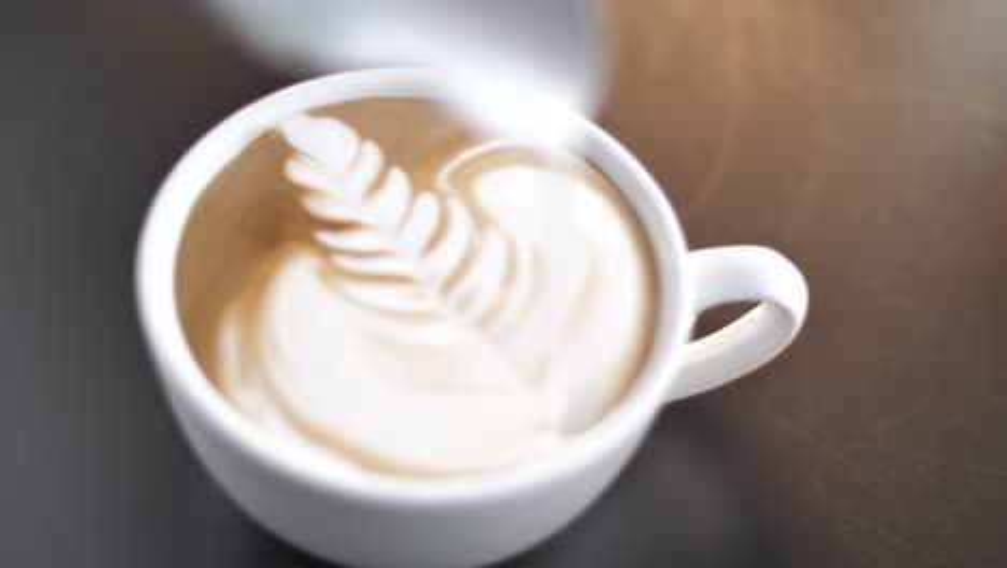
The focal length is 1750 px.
I'm wondering whether the cup rim near (313, 459) is less wide than 4.9 centimetres.
no
What's the grasp width for the cup handle near (747, 328) (cm)? Number only.
2.2
Tell me how far into the scene the cup handle near (747, 328) sits, measured from the camera. In cm, please. Number only.
31.8
